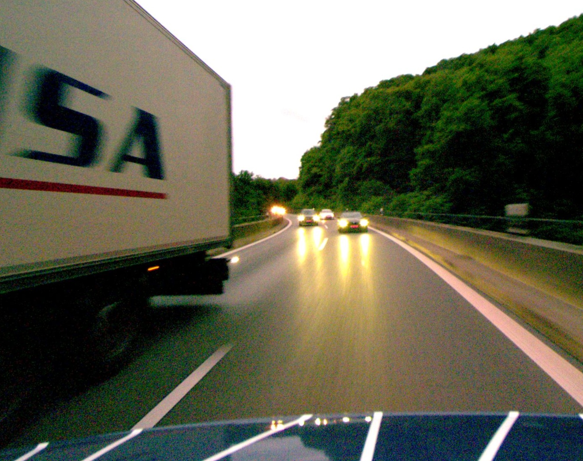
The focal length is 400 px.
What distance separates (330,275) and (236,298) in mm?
2812

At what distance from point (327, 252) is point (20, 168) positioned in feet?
41.9

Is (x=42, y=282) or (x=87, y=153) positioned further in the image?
(x=87, y=153)

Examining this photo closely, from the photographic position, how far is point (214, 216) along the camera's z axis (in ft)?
22.5

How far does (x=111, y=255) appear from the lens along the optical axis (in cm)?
439

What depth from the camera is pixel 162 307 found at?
5.13m

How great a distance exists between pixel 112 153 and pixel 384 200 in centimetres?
6620

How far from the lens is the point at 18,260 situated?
3385mm

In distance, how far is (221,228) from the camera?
711cm

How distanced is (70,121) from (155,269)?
1931mm

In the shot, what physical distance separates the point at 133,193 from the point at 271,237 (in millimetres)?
21003

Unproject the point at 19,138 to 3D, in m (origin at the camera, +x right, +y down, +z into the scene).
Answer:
(-1.88, -0.67, 3.37)

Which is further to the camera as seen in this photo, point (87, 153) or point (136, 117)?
point (136, 117)

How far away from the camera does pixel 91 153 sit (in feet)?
13.4

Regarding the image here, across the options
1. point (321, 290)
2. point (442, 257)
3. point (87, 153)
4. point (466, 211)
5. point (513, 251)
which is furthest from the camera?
point (466, 211)

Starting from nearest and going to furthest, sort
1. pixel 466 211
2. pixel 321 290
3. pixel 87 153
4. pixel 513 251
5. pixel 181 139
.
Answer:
1. pixel 87 153
2. pixel 181 139
3. pixel 513 251
4. pixel 321 290
5. pixel 466 211

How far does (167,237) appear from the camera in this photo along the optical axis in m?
5.42

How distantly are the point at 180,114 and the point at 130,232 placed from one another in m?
1.91

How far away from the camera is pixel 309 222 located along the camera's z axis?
39.3 m

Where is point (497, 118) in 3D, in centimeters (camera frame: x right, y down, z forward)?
(3741, -2039, 6580)

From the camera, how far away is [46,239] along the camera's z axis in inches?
142

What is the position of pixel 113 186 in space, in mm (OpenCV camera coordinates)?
(-1659, -441, 4417)

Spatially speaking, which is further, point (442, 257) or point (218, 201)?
point (442, 257)
